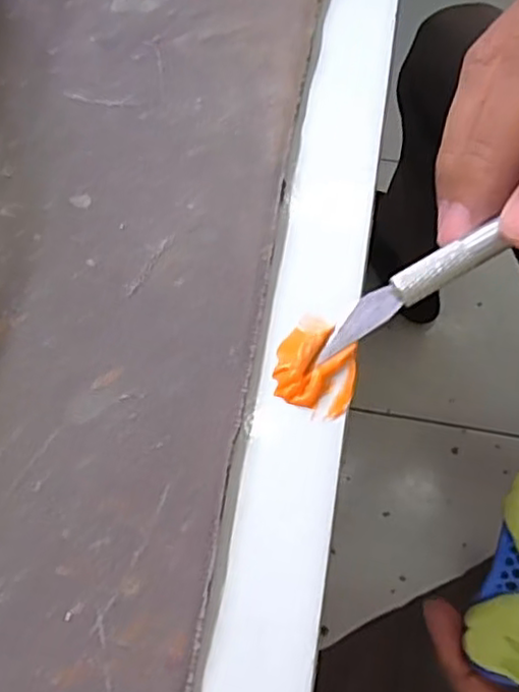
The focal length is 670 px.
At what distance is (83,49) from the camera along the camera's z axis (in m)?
0.181

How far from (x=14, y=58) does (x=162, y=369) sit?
0.336 ft

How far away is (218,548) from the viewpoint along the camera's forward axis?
0.475ft

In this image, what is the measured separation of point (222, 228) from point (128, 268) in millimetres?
25

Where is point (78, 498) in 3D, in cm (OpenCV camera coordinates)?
(-3.9, 3.2, 14.9)

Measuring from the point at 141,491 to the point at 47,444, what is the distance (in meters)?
0.024

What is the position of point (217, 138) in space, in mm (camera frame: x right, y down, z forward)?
(-11, -54, 170)

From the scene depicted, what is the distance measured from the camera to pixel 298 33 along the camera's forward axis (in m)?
0.177

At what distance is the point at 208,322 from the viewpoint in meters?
0.157

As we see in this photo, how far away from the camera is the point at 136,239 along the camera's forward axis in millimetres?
164

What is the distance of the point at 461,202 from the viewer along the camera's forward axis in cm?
16.1

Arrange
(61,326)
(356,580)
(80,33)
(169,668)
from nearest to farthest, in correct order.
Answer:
(169,668)
(61,326)
(80,33)
(356,580)

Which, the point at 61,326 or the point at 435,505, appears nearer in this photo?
the point at 61,326

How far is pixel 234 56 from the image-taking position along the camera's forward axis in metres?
0.177

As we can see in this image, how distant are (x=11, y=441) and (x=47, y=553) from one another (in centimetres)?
2.5

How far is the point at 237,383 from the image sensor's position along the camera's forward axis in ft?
0.501

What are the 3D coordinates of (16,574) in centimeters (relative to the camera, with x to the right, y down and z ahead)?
(-5.0, 4.6, 14.6)

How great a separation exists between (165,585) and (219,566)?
1.1cm

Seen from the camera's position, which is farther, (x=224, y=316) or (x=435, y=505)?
(x=435, y=505)

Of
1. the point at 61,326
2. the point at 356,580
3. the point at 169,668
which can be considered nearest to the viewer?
the point at 169,668

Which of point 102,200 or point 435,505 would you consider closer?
point 102,200

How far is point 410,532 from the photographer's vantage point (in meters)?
0.889

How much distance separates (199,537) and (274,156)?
0.092 meters
